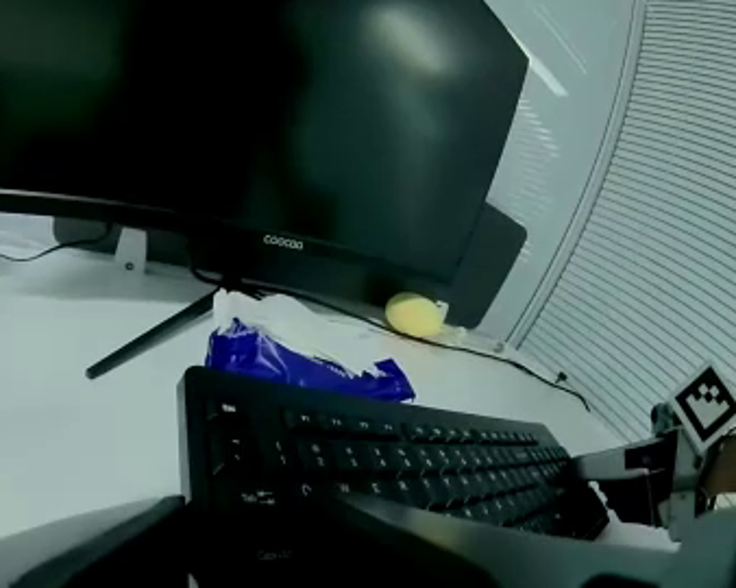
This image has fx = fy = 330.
Input: Say whether the surface at (x=340, y=403) sits closer to the lens than the surface at (x=351, y=238) does.
(1) No
(2) Yes
Output: (2) Yes
Input: Which one is farther, camera-wise: the surface at (x=484, y=192) or the surface at (x=301, y=160)?
(1) the surface at (x=301, y=160)
(2) the surface at (x=484, y=192)
Output: (2) the surface at (x=484, y=192)
Input: depth of the surface at (x=471, y=334)
(1) 16 centimetres
(2) 77 centimetres
(3) 35 centimetres
(4) 7 centimetres
Output: (2) 77 centimetres
Input: Which of the surface at (x=484, y=188) and the surface at (x=75, y=297) is at the front, depth-wise?
(1) the surface at (x=484, y=188)
(2) the surface at (x=75, y=297)
Output: (2) the surface at (x=75, y=297)
Input: Please estimate how far the surface at (x=75, y=297) lies from the surface at (x=484, y=188).
(1) 54 centimetres
(2) 100 centimetres
Output: (1) 54 centimetres
Input: How far apart are the surface at (x=484, y=192) and the surface at (x=340, y=403) in real space, point to point?
(1) 44 centimetres
(2) 22 centimetres
Output: (1) 44 centimetres
